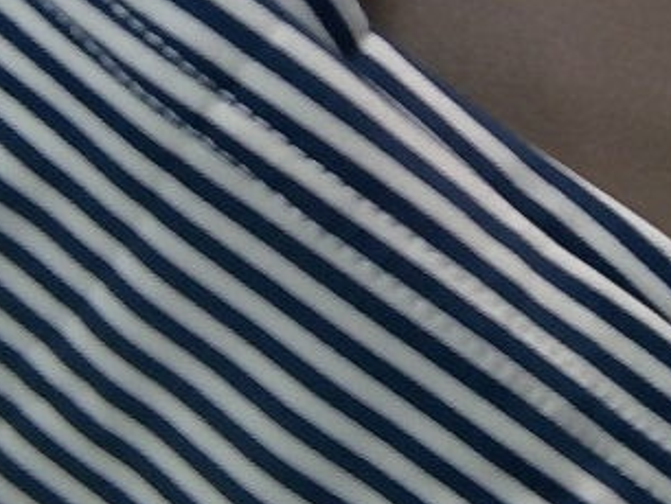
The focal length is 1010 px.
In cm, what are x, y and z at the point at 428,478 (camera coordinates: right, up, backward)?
(1.3, -3.1, -14.0)

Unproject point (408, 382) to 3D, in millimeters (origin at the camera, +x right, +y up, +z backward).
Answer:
(10, -18, -139)

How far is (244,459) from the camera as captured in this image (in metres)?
0.143

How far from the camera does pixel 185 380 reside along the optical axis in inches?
5.67

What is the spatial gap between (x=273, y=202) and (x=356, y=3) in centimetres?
3.0

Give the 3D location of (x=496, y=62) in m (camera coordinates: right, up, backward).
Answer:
(0.023, 0.027, -0.143)

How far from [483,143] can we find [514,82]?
0.037ft

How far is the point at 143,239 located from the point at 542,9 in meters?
0.065

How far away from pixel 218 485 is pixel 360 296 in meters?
0.033

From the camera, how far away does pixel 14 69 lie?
5.67 inches

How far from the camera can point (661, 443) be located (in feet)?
0.447

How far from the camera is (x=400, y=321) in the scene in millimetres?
139

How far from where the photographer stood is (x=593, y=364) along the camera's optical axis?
13.7 cm

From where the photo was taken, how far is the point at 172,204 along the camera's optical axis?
0.466 feet

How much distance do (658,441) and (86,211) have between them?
8.5 centimetres

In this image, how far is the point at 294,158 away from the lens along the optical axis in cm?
13.8

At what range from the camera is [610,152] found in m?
0.141

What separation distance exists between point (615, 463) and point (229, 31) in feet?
0.257
